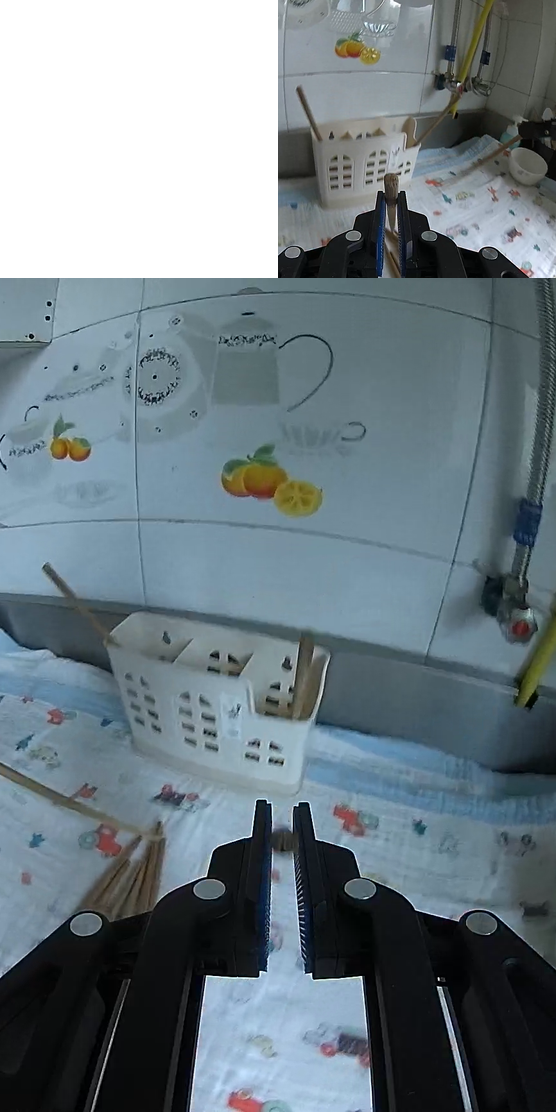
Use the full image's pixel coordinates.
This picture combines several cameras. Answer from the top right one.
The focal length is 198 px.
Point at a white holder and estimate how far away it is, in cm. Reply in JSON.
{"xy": [363, 164], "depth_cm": 31.5}
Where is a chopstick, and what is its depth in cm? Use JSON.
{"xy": [391, 189], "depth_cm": 12.0}
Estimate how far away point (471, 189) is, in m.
0.428
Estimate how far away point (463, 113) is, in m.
0.583
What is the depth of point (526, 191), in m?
0.433
